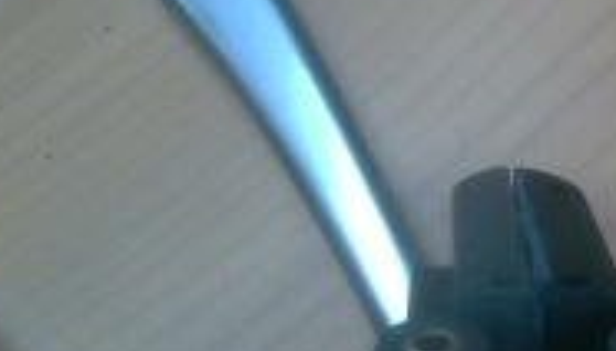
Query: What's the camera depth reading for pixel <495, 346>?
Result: Around 72 mm.
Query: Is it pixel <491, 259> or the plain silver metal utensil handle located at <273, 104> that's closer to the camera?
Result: Pixel <491, 259>, it seems.
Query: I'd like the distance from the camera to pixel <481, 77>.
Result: That's 119 mm.
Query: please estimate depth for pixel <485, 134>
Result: Somewhere near 117 mm.
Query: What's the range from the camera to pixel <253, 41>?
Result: I'd say 127 mm.
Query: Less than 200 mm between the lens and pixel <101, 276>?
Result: yep
